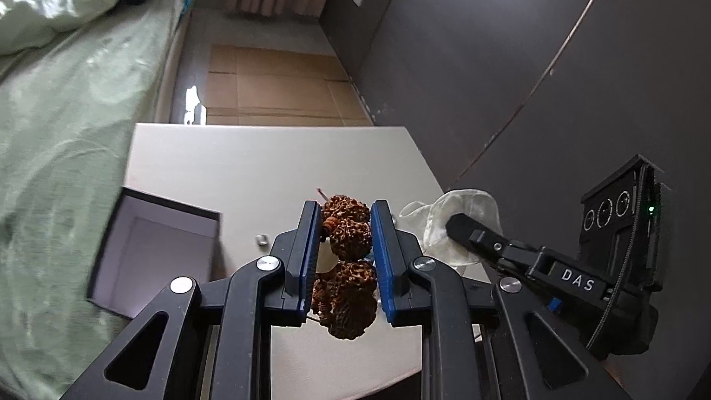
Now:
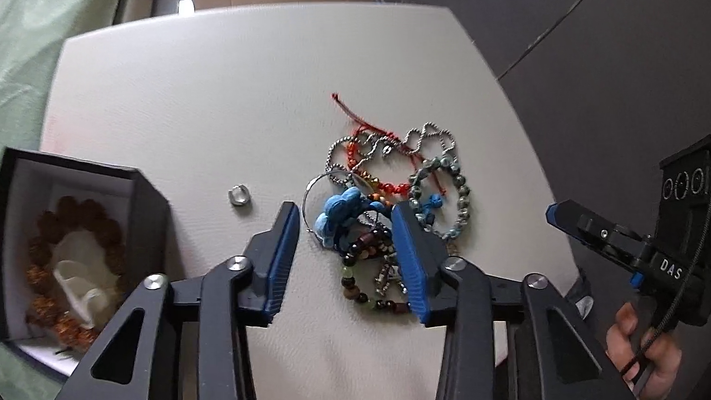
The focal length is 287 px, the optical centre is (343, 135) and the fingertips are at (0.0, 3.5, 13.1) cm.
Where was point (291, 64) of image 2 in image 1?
[293, 169]
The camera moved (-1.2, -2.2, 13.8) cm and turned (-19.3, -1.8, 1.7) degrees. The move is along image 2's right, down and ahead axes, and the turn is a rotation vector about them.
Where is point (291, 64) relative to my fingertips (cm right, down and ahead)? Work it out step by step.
Same point in image 1: (293, 169)
Lens distortion: too large to triangulate
Estimated depth ≈ 21.5 cm
Right of the camera = (x - centre x) * depth / focal length = (291 - 343) * 21.5 / 287 = -3.9 cm
Down from the camera = (y - centre y) * depth / focal length = (64 - 135) * 21.5 / 287 = -5.3 cm
Offset = (right, down, depth) - fingertips = (-3.9, -5.3, 21.5) - (0.0, 3.5, 13.1) = (-3.9, -8.8, 8.4) cm
Is that point where the fingertips would close? no
